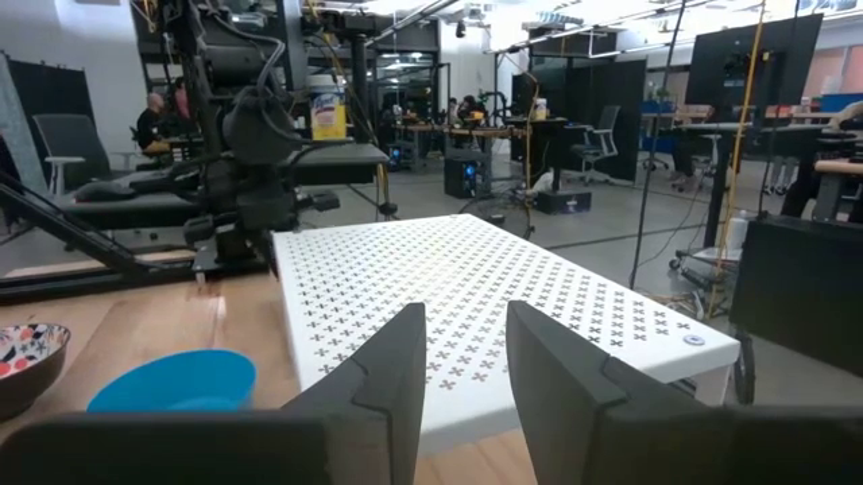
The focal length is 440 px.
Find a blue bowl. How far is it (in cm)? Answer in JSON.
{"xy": [198, 379], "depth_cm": 39.5}
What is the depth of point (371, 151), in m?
1.15
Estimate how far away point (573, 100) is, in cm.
506.2
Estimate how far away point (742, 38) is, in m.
2.07
